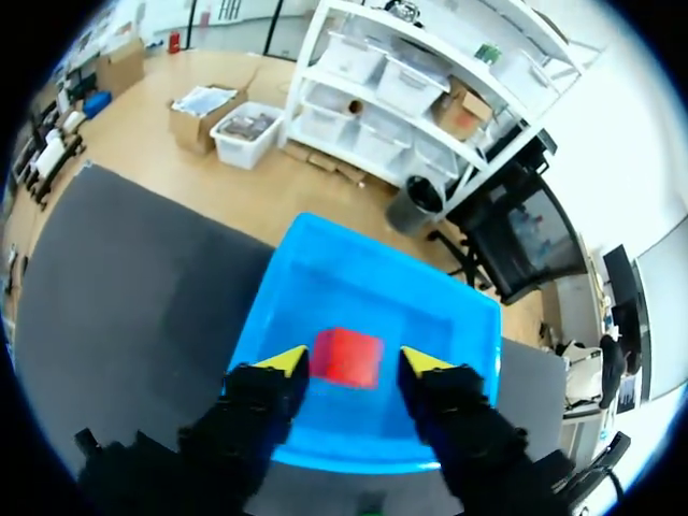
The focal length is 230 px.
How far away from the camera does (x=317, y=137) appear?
1123 millimetres

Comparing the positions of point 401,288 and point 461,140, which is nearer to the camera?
point 401,288

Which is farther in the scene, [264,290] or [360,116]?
[360,116]

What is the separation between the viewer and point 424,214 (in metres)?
1.096

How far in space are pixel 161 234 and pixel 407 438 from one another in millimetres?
335

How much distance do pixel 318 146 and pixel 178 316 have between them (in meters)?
1.226

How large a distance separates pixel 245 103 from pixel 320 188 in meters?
0.770

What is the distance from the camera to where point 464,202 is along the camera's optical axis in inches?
48.98

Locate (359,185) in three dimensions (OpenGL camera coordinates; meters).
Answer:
(0.035, 0.474, -1.329)

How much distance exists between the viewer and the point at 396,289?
0.722 ft

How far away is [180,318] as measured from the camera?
0.508ft

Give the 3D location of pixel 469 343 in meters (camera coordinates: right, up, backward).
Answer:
(0.130, -0.090, -0.220)

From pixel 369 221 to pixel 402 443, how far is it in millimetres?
1146

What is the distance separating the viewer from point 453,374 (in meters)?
0.084

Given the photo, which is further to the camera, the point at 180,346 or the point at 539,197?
the point at 539,197

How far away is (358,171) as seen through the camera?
1292 mm

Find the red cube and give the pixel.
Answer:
(348, 357)

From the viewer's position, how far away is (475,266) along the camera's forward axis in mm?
1196
